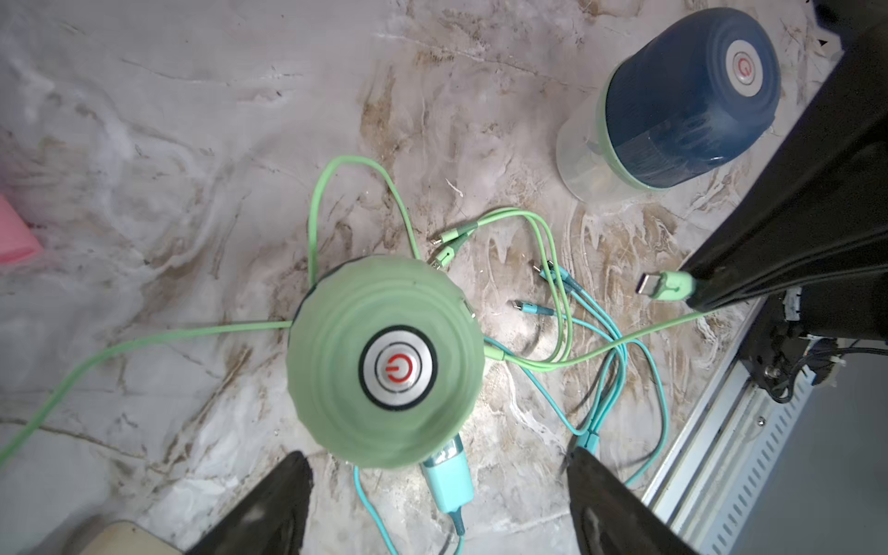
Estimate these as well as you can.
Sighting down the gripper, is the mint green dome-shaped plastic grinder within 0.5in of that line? no
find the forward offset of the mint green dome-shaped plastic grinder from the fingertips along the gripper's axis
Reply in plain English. For the fingertips to be even with the mint green dome-shaped plastic grinder, the arm must advance 1.1in.
